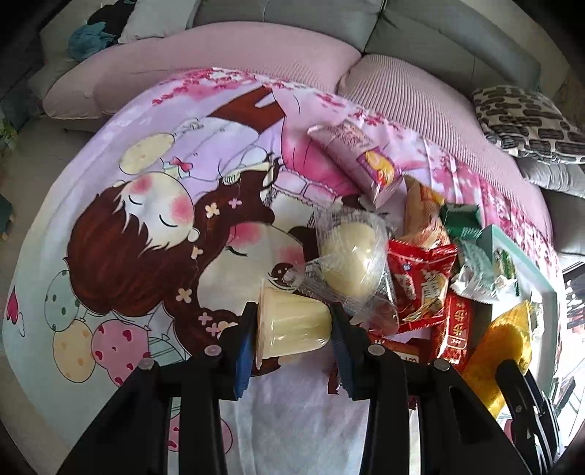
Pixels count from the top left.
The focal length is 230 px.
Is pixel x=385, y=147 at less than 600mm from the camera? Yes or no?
Yes.
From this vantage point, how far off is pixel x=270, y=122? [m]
0.230m.
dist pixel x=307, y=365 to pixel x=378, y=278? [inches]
3.2in.
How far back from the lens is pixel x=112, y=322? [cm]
13.5cm.
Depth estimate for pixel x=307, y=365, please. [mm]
152mm.
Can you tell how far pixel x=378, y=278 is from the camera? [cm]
13.9cm.
